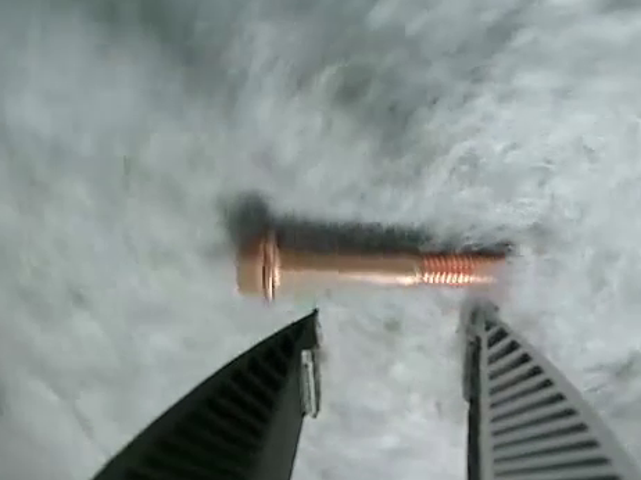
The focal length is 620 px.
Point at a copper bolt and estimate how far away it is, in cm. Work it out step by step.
Location: (269, 268)
Edge pixels: (237, 266), (496, 266)
Size in the image = 496 - 237 = 259 px
Physical size: about 7.4 cm
Depth = focal length * physical size / size in the image = 620 * 7.4 / 259 = 17.7 cm
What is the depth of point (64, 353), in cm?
20.3
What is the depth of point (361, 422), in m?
0.207
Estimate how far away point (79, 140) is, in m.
0.171
